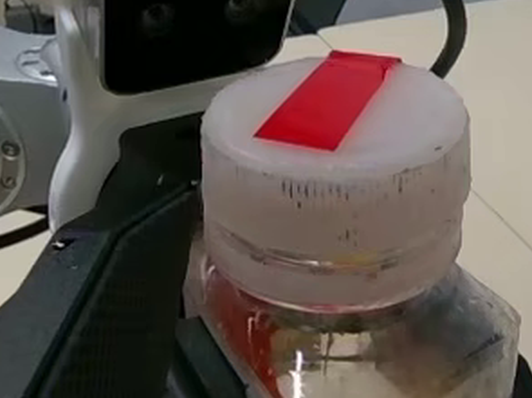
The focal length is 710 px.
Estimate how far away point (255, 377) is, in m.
0.101
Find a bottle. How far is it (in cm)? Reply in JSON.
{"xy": [370, 350], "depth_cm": 9.8}
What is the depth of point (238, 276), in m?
0.099
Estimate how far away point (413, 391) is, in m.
0.098
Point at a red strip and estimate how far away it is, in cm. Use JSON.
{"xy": [327, 103], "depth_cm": 10.6}
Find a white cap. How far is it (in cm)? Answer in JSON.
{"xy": [374, 206], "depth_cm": 9.0}
